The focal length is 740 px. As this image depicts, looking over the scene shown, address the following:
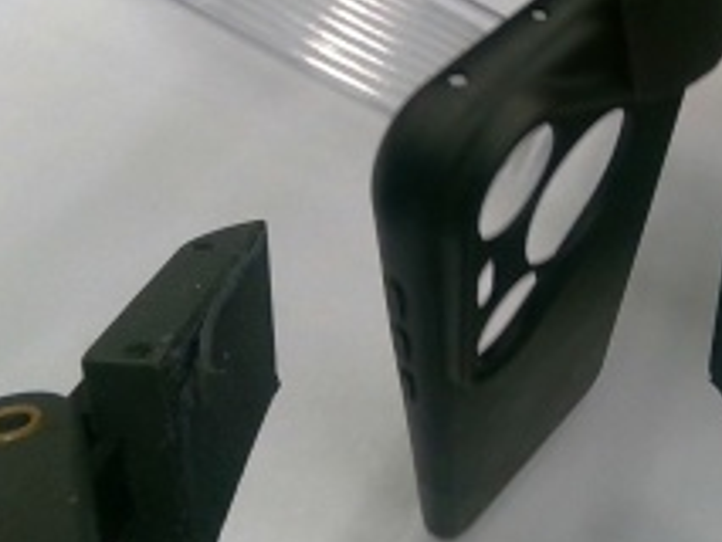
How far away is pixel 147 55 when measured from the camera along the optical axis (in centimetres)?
32.0

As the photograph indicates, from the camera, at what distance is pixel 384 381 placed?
0.862 ft

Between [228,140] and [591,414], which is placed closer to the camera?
[591,414]

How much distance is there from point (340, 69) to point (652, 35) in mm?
256

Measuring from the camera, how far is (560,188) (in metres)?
0.334

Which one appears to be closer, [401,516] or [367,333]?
[401,516]

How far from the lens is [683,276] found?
0.326 metres

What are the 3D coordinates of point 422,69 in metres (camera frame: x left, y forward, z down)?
(-0.030, 0.356, -0.098)

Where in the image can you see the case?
(550, 350)

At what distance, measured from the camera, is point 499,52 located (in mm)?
106

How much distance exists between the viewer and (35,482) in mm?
66

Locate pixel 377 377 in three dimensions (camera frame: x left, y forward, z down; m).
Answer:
(-0.007, 0.263, 0.038)

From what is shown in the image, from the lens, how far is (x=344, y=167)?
31.3 centimetres

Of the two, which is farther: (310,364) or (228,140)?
(228,140)

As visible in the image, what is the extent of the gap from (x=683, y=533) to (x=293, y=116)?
22.7 cm

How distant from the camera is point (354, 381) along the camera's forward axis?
260 millimetres

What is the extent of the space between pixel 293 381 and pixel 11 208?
116 millimetres

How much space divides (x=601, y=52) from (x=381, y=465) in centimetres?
17.4
